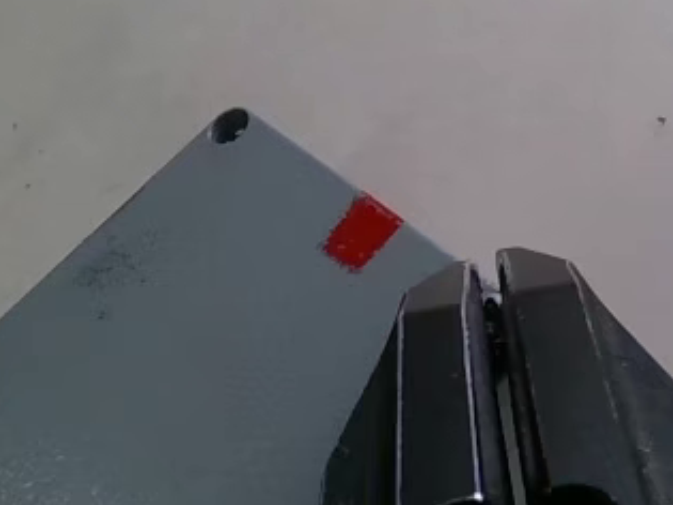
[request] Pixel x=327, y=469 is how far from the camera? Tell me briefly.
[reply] Looking through the camera, pixel x=327, y=469 is about 3.8 inches away.
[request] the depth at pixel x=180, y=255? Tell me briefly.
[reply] Seen from the camera, pixel x=180, y=255 lies at a depth of 5.2 inches.
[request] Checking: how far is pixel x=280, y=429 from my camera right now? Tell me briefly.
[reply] Relative to the camera, pixel x=280, y=429 sits at a depth of 4.3 inches.
